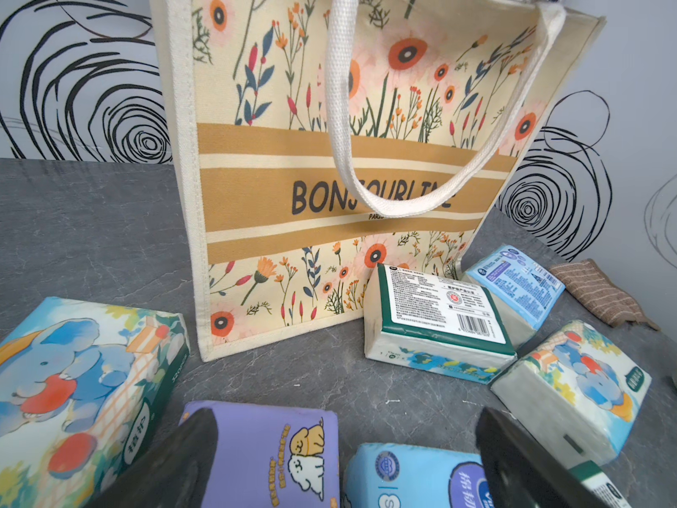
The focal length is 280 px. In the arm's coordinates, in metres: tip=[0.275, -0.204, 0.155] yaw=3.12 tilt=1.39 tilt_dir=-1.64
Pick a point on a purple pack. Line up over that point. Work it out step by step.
Purple pack: at (276, 464)
Spot straight below the gripper: (299, 504)
Error right in the image ≈ -0.015 m
Error up in the image ≈ 0.016 m
Image right, in the arm's axes = (cos(yaw), sin(yaw)) = (cos(3.12), sin(3.12)) = (-1.000, 0.022)
Image up, in the arm's axes = (-sin(yaw), cos(yaw)) = (-0.022, -1.000)
Move = error right × image right + error up × image up = -0.015 × (-1.000, 0.022) + 0.016 × (-0.022, -1.000) = (0.015, -0.016) m
Target = tip + move = (0.275, -0.204) + (0.015, -0.016) = (0.290, -0.220) m
Length of the move = √(0.015² + (-0.016)²) = 0.022 m
Already lined up (within 0.02 m)? 0.022 ≥ 0.02, so no
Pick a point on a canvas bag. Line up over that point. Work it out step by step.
Canvas bag: at (459, 69)
Spot straight below the gripper: (299, 504)
Error right in the image ≈ 0.077 m
Error up in the image ≈ 0.251 m
Image right, in the arm's axes = (cos(yaw), sin(yaw)) = (cos(3.12), sin(3.12)) = (-1.000, 0.022)
Image up, in the arm's axes = (-sin(yaw), cos(yaw)) = (-0.022, -1.000)
Move = error right × image right + error up × image up = 0.077 × (-1.000, 0.022) + 0.251 × (-0.022, -1.000) = (-0.083, -0.249) m
Target = tip + move = (0.275, -0.204) + (-0.083, -0.249) = (0.192, -0.453) m
Length of the move = √((-0.083)² + (-0.249)²) = 0.262 m
Already lined up (within 0.02 m)? 0.262 ≥ 0.02, so no
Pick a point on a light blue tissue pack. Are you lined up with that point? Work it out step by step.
Light blue tissue pack: at (507, 272)
Spot straight below the gripper: (299, 504)
Error right in the image ≈ 0.241 m
Error up in the image ≈ 0.240 m
Image right, in the arm's axes = (cos(yaw), sin(yaw)) = (cos(3.12), sin(3.12)) = (-1.000, 0.022)
Image up, in the arm's axes = (-sin(yaw), cos(yaw)) = (-0.022, -1.000)
Move = error right × image right + error up × image up = 0.241 × (-1.000, 0.022) + 0.240 × (-0.022, -1.000) = (-0.246, -0.235) m
Target = tip + move = (0.275, -0.204) + (-0.246, -0.235) = (0.029, -0.439) m
Length of the move = √((-0.246)² + (-0.235)²) = 0.340 m
Lined up (within 0.02 m)? 0.340 ≥ 0.02, so no
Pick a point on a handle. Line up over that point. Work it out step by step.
Handle: at (335, 64)
Spot straight below the gripper: (299, 504)
Error right in the image ≈ -0.029 m, after correcting for the viewing angle (in raw pixels, the point is right of the landing spot)
Error up in the image ≈ 0.150 m
Image right, in the arm's axes = (cos(yaw), sin(yaw)) = (cos(3.12), sin(3.12)) = (-1.000, 0.022)
Image up, in the arm's axes = (-sin(yaw), cos(yaw)) = (-0.022, -1.000)
Move = error right × image right + error up × image up = -0.029 × (-1.000, 0.022) + 0.150 × (-0.022, -1.000) = (0.026, -0.151) m
Target = tip + move = (0.275, -0.204) + (0.026, -0.151) = (0.301, -0.355) m
Length of the move = √(0.026² + (-0.151)²) = 0.153 m
Already lined up (within 0.02 m)? 0.153 ≥ 0.02, so no
